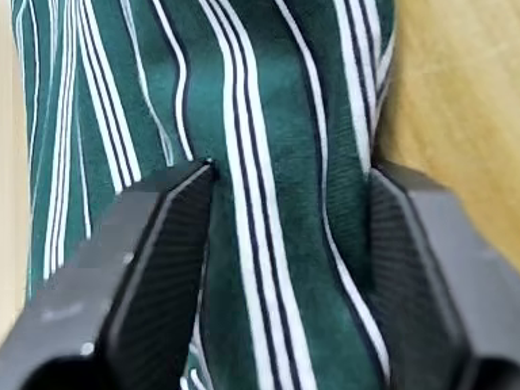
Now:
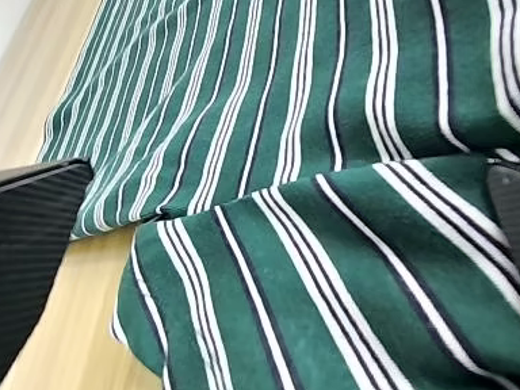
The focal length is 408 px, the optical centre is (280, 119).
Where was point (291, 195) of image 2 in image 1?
moved
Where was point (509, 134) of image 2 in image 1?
moved
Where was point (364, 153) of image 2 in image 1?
moved
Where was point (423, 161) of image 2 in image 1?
moved
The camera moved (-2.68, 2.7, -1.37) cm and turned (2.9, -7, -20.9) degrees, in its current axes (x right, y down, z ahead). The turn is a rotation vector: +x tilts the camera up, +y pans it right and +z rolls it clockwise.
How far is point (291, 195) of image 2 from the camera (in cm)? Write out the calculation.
In image 1: it moved, so can't triangulate
Depth ≈ 11.6 cm
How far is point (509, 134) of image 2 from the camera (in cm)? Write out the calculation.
In image 1: it moved, so can't triangulate
Depth ≈ 9.0 cm
